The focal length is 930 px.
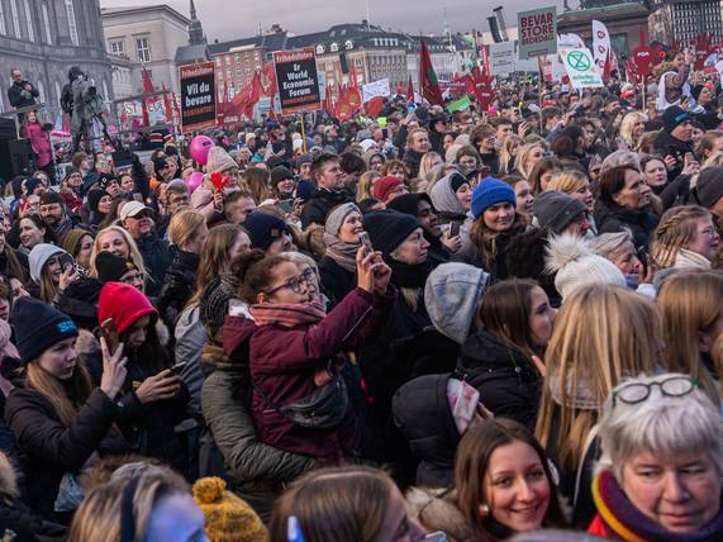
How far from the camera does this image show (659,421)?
7.67ft

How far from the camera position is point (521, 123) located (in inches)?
675

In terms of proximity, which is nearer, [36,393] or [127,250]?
[36,393]

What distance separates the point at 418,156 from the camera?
13.2 metres

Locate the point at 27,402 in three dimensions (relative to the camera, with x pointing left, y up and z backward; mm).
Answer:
(1430, -565, -3853)

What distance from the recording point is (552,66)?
87.5 feet

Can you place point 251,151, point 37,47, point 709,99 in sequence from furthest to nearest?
point 37,47 > point 251,151 > point 709,99

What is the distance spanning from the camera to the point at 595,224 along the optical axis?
698 centimetres

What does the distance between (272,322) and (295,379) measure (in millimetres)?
236

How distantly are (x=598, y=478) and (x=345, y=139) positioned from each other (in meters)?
20.9

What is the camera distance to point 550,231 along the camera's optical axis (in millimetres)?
5763

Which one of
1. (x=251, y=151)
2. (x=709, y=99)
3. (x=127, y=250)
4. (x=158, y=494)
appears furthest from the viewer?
(x=251, y=151)

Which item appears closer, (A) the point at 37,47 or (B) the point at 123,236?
(B) the point at 123,236

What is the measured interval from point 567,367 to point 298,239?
3718mm

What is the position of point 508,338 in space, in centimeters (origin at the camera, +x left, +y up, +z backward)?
(-56, -26, -377)

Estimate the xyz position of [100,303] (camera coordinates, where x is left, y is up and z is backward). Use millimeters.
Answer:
(1248, -156, -4344)

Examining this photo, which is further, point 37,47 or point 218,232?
point 37,47

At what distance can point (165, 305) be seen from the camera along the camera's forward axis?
5448 millimetres

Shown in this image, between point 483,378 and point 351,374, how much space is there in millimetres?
692

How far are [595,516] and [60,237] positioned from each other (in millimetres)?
7432

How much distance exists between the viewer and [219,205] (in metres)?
7.71

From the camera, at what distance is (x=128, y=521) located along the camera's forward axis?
2.23 metres

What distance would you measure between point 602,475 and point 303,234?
4.57 metres
